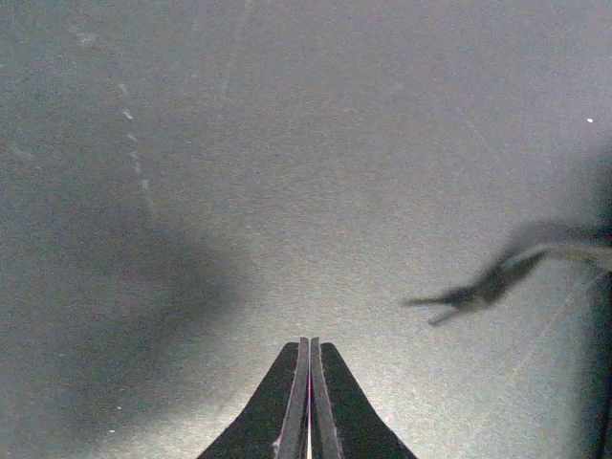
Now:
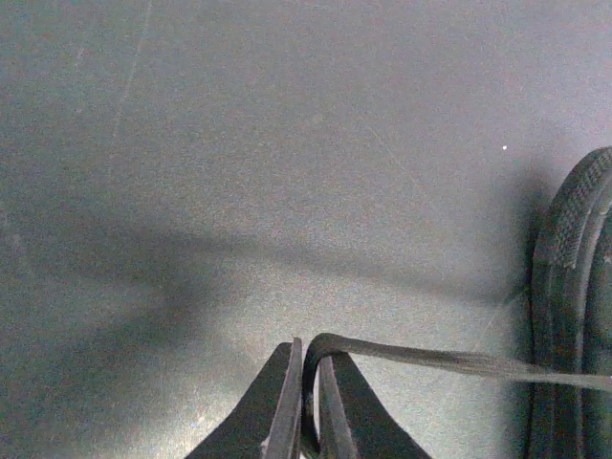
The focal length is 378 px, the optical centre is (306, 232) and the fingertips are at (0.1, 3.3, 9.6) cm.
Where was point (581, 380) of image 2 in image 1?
out of view
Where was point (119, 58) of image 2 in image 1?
[222, 38]
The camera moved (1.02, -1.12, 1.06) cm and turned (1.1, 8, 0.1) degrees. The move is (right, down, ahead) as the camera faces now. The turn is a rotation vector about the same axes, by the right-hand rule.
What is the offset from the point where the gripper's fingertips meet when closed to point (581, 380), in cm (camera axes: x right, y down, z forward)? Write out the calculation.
In image 1: out of view, so can't triangulate
Depth by eye ≈ 18.0 cm
Right of the camera ≈ 13.3 cm
Down from the camera ≈ 7.1 cm
Offset = (right, down, depth) − fingertips = (13.3, 7.1, 18.0) − (0.1, 3.3, 9.6) = (13.2, 3.8, 8.4) cm
Would closing now pinch that exact spot? no
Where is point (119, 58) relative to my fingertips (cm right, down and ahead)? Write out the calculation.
In image 1: (222, 38)
Lens distortion: small
With the camera's turn undone = (222, 38) rotated by (-1.1, -8, -0.1) degrees = (165, 39)
Shift in x = 165 − 119 = 46 px
Pixels from centre = 165 − 306 = -141 px
Depth = (focal length × move right − pixels from centre × move ahead) ÷ shift = (378 × 1.02 − (-141) × 1.06) ÷ 46 = (385.56 − (-149.46)) ÷ 46 = 535.02 ÷ 46 = 11.6 cm
Right of the camera ≈ -5.9 cm
Down from the camera ≈ -5.4 cm
Offset = (right, down, depth) − fingertips = (-5.9, -5.4, 11.6) − (0.1, 3.3, 9.6) = (-6.0, -8.7, 2.0) cm
Would closing now pinch that exact spot? no
